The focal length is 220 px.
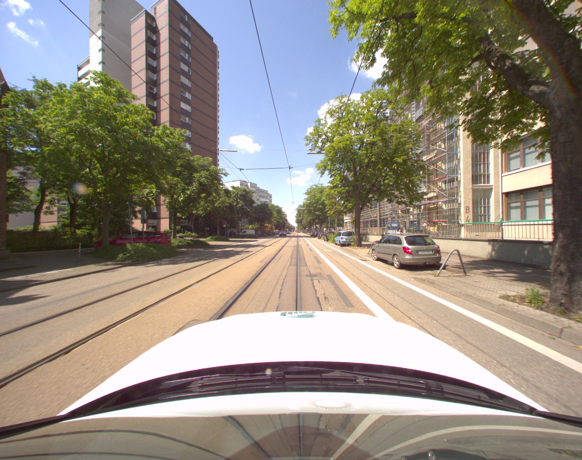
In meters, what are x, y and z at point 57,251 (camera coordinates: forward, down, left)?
(15.56, 1.59, 16.95)

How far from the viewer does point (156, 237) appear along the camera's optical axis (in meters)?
16.3

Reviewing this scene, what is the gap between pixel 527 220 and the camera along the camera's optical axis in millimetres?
16903

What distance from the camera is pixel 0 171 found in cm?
1101

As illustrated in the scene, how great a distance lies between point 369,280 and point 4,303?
29.8 ft

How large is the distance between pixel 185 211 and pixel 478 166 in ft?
89.2

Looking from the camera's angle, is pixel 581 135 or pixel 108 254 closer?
pixel 581 135

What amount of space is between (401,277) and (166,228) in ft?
153

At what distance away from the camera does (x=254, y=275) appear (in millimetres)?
7676

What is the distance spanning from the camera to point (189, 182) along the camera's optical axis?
2299 cm

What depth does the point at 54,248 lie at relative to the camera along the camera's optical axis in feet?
50.7

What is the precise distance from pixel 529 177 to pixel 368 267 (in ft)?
57.4

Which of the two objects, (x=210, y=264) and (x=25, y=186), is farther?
(x=25, y=186)

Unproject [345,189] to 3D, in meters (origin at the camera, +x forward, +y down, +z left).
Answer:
(18.52, -3.29, -4.29)

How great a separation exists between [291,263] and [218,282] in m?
4.34

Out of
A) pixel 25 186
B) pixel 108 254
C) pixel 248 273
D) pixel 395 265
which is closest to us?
pixel 248 273

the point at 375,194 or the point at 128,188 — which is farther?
the point at 375,194

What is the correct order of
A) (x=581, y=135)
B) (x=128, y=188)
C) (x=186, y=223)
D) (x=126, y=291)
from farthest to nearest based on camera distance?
(x=186, y=223), (x=128, y=188), (x=126, y=291), (x=581, y=135)

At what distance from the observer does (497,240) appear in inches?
381

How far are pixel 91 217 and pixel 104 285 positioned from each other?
24.3 m

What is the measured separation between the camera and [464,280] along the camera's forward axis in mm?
6384

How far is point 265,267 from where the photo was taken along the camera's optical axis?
369 inches

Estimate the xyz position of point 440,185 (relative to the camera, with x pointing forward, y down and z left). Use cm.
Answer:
(2218, -434, -1483)
